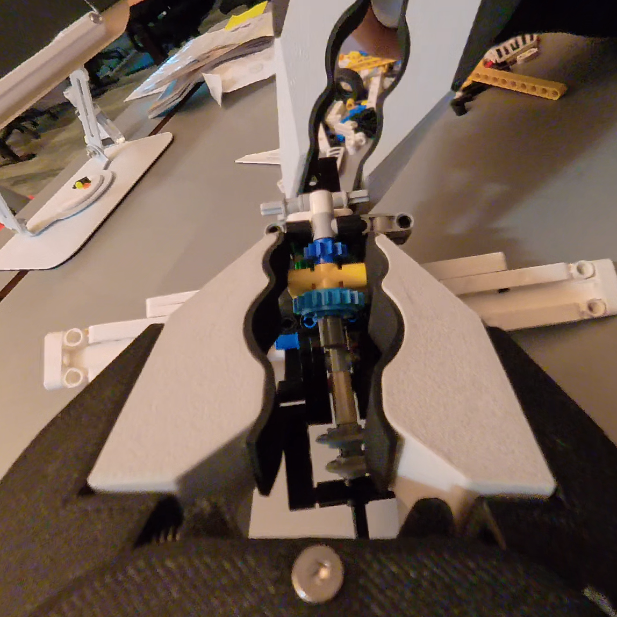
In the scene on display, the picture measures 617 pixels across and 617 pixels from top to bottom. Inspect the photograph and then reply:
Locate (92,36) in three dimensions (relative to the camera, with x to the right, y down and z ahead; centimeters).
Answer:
(-21.0, -26.9, 41.3)

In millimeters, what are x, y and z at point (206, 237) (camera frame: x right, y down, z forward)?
(-81, -60, 350)

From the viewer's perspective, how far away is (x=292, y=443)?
13.6 centimetres

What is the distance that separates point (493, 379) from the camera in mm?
81

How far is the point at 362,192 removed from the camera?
0.154 metres

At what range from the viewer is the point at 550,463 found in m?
0.067

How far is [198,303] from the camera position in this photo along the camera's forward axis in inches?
3.98

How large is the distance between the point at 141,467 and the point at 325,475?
5.25 inches

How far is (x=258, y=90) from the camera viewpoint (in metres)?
0.509

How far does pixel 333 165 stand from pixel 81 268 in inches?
12.63

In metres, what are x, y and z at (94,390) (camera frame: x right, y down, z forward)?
(-0.038, 0.014, 0.081)

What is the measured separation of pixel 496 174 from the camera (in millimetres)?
250

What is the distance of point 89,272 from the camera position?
1.314ft

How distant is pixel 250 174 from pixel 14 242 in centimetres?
32.7

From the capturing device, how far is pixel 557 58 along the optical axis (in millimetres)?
293
